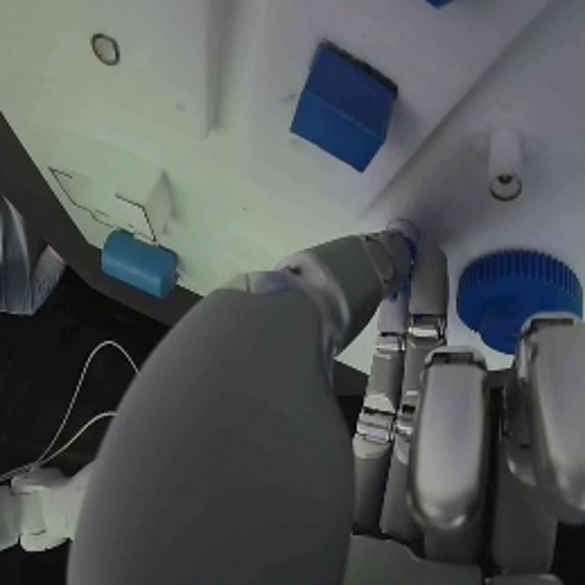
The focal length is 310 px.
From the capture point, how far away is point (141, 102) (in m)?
0.107

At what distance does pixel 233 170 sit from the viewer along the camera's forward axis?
138mm

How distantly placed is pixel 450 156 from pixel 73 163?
0.597ft

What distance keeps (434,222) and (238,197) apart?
0.310 feet

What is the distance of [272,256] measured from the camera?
191 millimetres

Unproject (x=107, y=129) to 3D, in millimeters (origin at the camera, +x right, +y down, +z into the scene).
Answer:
(-93, -69, 135)

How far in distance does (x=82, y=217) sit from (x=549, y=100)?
326mm

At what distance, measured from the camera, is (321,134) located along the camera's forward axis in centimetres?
7.2

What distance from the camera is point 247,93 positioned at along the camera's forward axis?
102 mm

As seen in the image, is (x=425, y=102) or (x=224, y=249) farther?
(x=224, y=249)

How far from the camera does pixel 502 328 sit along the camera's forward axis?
117 mm

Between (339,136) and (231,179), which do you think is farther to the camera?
(231,179)

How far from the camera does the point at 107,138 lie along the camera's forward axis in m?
0.141

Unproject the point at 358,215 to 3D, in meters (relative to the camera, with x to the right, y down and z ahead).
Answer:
(0.027, -0.027, 0.128)

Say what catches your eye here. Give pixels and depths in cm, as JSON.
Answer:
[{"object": "blue gear", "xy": [520, 290], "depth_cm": 10.1}]

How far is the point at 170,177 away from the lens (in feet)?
0.524

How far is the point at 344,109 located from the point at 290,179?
6.0 cm

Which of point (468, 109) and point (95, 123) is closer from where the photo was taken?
point (468, 109)
